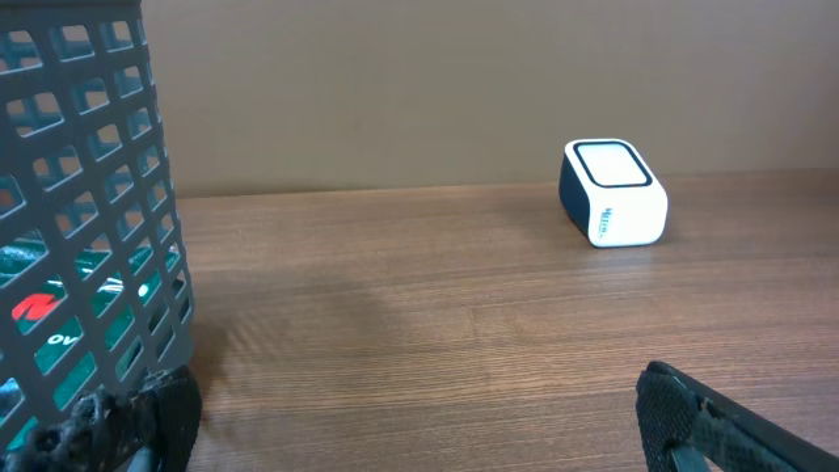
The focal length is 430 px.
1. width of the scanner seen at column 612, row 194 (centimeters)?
11.9 cm.
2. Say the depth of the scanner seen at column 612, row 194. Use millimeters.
453 mm.
